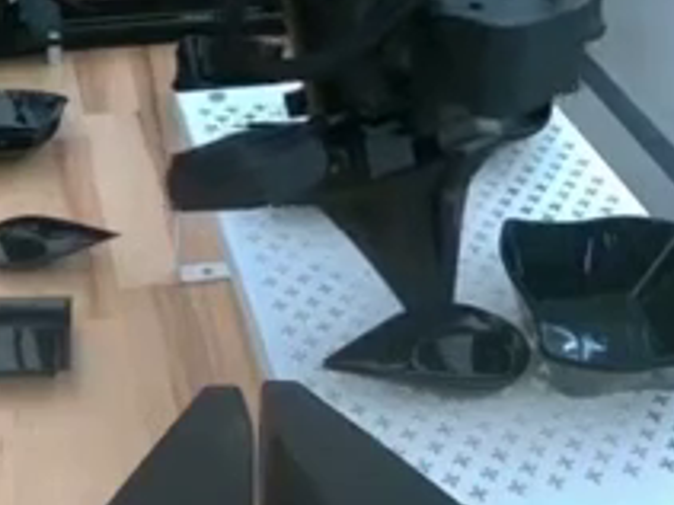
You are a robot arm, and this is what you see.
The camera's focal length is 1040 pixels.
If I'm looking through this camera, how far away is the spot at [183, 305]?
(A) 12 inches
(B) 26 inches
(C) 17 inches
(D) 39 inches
B
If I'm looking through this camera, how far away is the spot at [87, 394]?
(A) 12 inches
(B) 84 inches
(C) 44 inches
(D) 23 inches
D
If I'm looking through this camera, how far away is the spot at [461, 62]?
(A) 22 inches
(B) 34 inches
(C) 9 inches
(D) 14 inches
D
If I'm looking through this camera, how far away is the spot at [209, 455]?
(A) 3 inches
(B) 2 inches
A
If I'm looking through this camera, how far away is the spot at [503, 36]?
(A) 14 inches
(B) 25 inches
A
